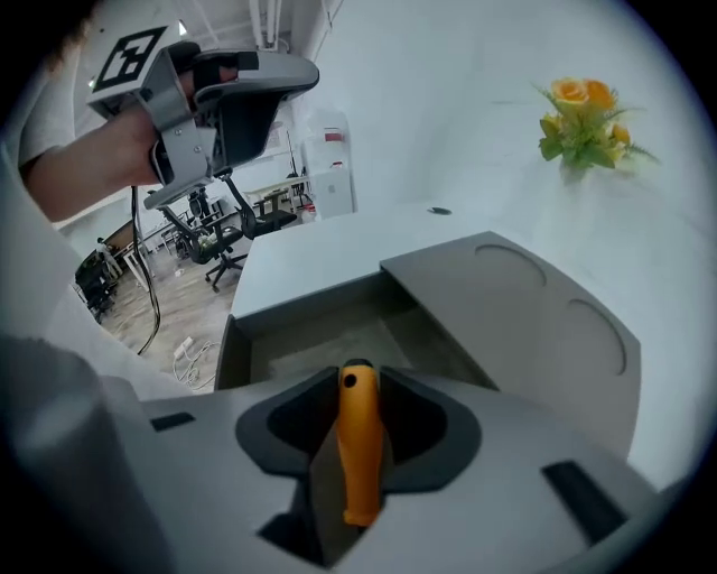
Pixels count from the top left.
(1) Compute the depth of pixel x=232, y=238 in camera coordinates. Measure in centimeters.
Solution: About 125.0 cm.
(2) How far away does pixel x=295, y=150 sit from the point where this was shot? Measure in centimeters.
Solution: 279.8 cm, roughly.
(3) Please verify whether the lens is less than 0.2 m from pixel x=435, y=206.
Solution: no
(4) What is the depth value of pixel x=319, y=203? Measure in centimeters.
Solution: It's roughly 112.5 cm from the lens.
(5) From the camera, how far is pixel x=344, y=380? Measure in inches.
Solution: Looks like 4.0 in.
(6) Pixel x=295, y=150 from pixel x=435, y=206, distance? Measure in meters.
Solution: Somewhere around 3.782 m.
